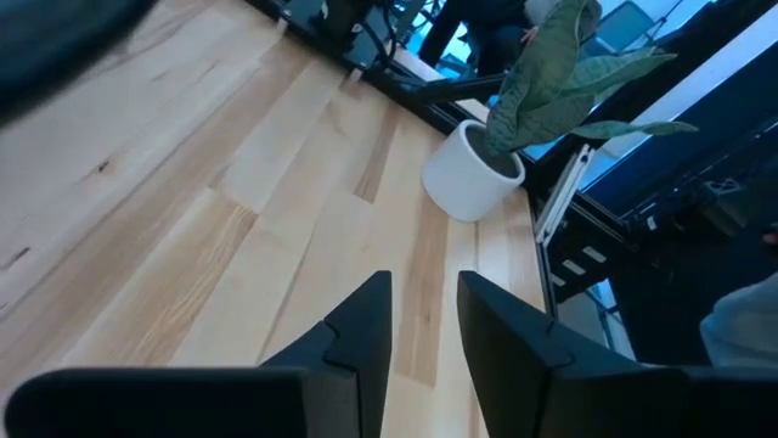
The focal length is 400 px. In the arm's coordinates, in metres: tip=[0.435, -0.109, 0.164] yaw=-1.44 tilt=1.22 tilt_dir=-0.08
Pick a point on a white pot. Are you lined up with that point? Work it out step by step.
White pot: at (477, 172)
Spot straight below the gripper: below the image
Gap right in the image ≈ 0.144 m
Gap up in the image ≈ 0.267 m
Image right, in the arm's axes = (cos(yaw), sin(yaw)) = (cos(-1.44), sin(-1.44)) = (0.130, -0.991)
Image up, in the arm's axes = (-sin(yaw), cos(yaw)) = (0.991, 0.130)
Move = gap right × image right + gap up × image up = 0.144 × (0.130, -0.991) + 0.267 × (0.991, 0.130) = (0.283, -0.108) m
Target = tip + move = (0.435, -0.109) + (0.283, -0.108) = (0.718, -0.217) m
Distance to move = √(0.283² + (-0.108)²) = 0.303 m
Lined up (within 0.02 m)? 0.303 ≥ 0.02, so no
